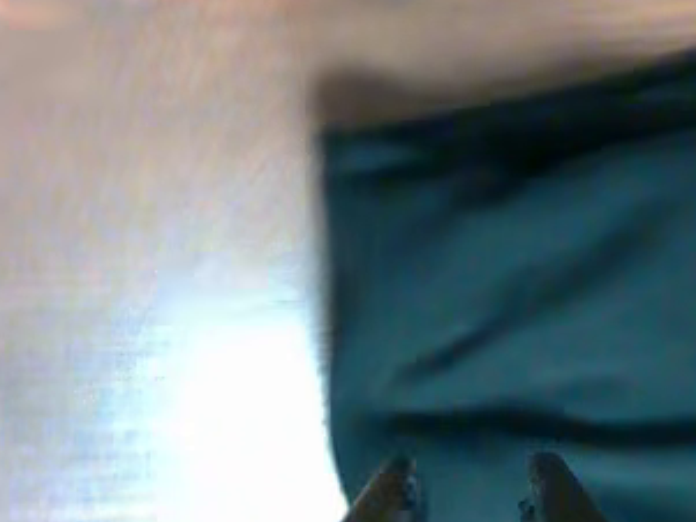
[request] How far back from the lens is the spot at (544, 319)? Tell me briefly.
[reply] Depth: 26.1 centimetres.
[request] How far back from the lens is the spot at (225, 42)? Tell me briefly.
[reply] Depth: 24.7 centimetres.
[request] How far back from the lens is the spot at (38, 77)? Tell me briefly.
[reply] Depth: 24.6 centimetres.
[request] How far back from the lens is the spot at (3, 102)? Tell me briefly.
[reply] Depth: 24.7 centimetres.
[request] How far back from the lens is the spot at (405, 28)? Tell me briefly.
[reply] Depth: 24.7 centimetres.
